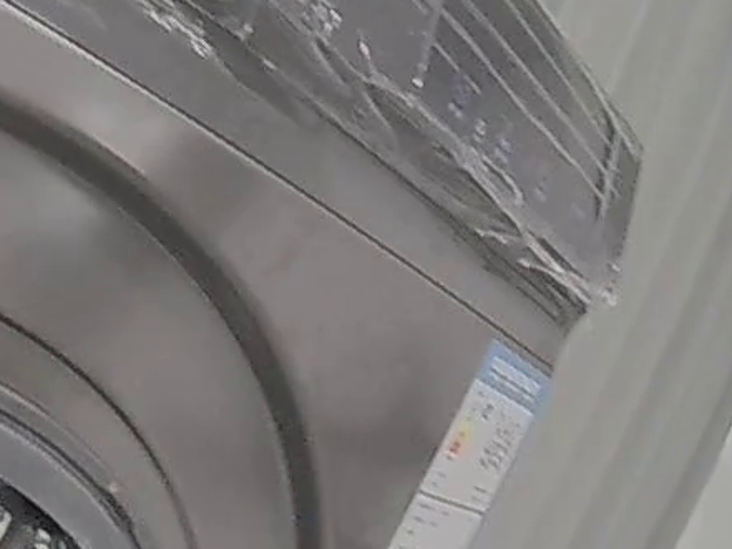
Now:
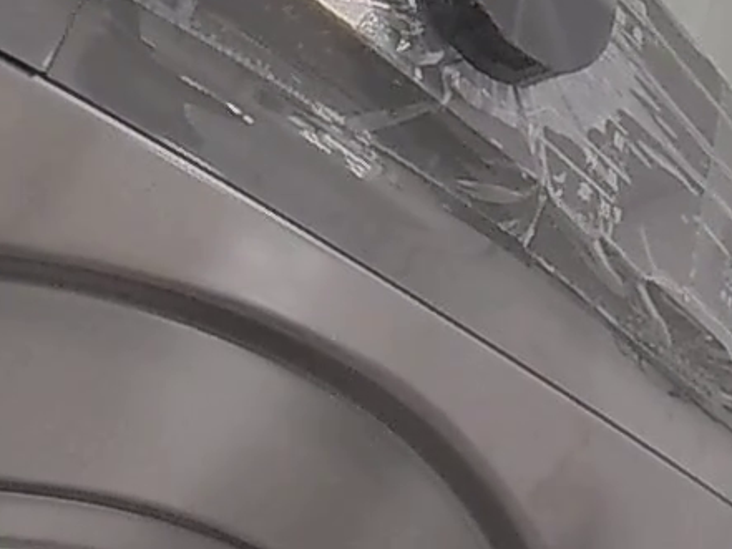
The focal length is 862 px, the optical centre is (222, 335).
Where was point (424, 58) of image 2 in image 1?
out of view
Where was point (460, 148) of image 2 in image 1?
out of view
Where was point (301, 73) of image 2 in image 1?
out of view
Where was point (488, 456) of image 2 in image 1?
[218, 237]
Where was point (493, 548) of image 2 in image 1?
[231, 327]
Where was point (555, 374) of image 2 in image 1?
[282, 165]
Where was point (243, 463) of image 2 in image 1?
out of view
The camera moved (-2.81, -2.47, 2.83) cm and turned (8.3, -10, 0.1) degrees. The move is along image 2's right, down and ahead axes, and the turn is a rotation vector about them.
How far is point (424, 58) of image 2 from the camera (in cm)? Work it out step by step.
Match in image 1: out of view, so can't triangulate
Estimated depth: about 18.0 cm
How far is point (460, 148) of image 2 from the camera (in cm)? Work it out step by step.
Match in image 1: out of view, so can't triangulate
Estimated depth: about 19.2 cm
